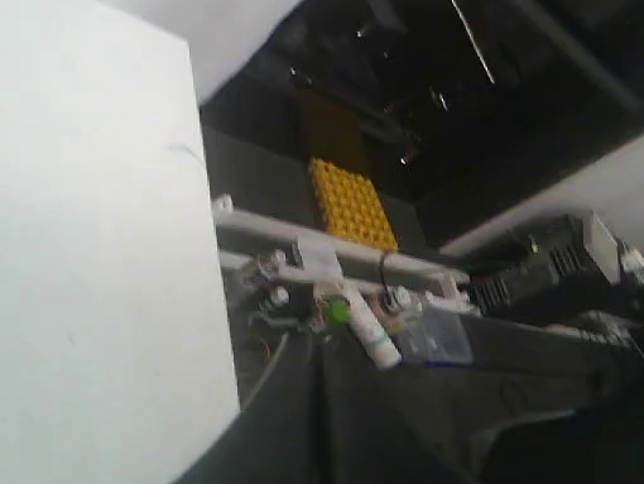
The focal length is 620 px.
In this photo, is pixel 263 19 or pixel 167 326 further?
pixel 263 19

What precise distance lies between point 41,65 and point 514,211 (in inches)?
72.28

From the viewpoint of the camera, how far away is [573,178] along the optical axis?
198.3cm

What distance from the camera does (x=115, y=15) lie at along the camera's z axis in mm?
615

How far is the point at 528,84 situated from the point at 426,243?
68.2 cm

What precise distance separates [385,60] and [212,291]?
6.217 feet

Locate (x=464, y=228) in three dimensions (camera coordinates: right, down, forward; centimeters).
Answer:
(51.7, -5.1, 226.8)

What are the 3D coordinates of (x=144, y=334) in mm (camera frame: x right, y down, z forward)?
(-120, 62, 423)

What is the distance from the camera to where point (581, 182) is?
2012mm

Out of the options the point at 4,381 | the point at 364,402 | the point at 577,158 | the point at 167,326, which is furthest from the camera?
the point at 577,158

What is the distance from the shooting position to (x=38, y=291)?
0.39m

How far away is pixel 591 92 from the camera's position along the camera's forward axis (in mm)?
1915

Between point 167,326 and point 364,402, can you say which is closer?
point 364,402

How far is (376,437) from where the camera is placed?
0.08 meters

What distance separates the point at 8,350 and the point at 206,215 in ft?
0.68

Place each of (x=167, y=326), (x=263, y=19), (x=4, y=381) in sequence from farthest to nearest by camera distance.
(x=263, y=19)
(x=167, y=326)
(x=4, y=381)

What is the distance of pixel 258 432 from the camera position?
3.25 inches

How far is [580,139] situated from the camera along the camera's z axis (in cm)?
195.7

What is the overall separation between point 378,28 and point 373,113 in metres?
0.32

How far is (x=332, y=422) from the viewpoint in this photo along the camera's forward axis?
9.0cm

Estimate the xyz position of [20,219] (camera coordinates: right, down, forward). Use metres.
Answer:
(-0.198, -0.015, 0.412)

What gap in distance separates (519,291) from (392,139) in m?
0.73

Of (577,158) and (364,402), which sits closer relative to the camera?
(364,402)
